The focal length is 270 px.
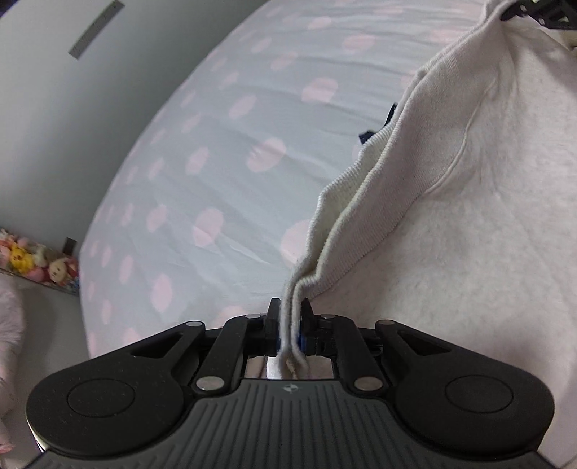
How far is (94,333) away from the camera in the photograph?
0.571m

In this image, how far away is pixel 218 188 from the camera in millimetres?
440

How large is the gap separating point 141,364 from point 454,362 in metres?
0.090

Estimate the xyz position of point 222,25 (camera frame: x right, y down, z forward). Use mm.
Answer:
(-426, -1380, 1265)

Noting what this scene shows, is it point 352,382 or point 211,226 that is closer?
point 352,382

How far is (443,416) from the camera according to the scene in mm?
44

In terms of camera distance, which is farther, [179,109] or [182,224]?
[179,109]

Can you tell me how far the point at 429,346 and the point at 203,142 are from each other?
570 millimetres

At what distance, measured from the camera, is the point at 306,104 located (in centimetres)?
40.4

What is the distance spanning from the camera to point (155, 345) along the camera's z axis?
78 mm

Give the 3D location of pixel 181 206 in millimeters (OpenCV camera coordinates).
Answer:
(-208, -68, 487)

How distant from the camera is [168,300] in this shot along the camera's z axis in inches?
16.40

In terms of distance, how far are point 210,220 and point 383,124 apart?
299mm

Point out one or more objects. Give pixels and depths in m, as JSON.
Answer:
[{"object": "cream sweatshirt", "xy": [468, 224], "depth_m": 0.207}, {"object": "bed", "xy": [223, 151], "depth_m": 0.474}]

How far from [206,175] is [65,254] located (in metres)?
1.759

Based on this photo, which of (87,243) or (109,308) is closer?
(109,308)

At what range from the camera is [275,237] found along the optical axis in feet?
1.126

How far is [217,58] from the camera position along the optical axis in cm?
72.8
